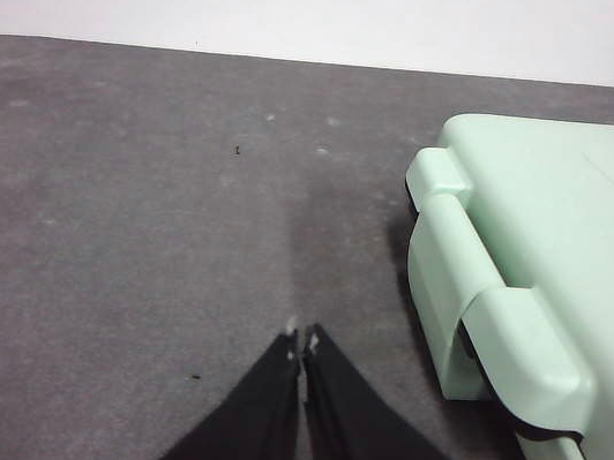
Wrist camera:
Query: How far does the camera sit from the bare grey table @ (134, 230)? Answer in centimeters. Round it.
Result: 34 cm.
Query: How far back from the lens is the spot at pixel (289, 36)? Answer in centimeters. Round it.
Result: 67 cm.
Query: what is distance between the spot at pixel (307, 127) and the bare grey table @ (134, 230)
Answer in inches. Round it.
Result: 9 in.
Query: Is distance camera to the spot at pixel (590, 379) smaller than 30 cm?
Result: Yes.
